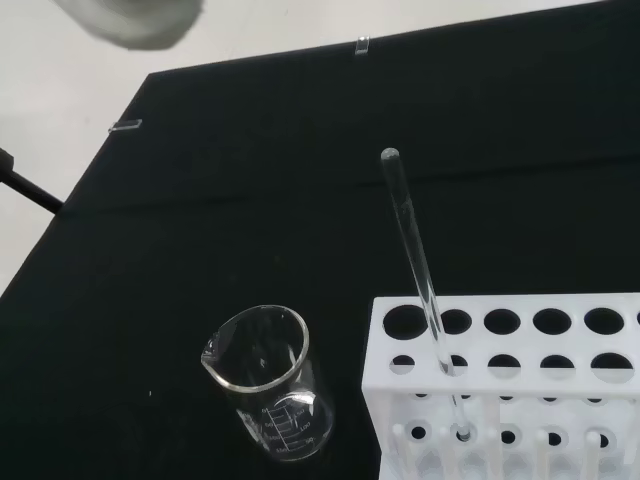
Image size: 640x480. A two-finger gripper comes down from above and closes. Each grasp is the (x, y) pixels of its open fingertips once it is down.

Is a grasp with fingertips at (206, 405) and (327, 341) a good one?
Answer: Yes

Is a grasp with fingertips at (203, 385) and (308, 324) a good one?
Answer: Yes

